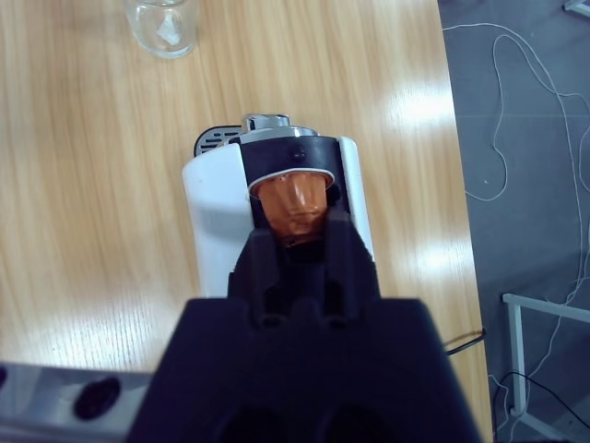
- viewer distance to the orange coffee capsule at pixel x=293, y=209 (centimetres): 10.9
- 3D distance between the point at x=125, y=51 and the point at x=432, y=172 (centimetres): 43.2
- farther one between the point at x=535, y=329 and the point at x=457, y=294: point at x=535, y=329
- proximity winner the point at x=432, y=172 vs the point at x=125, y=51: point at x=125, y=51
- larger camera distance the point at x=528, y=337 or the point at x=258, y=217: point at x=528, y=337
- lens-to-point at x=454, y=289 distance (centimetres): 44.7
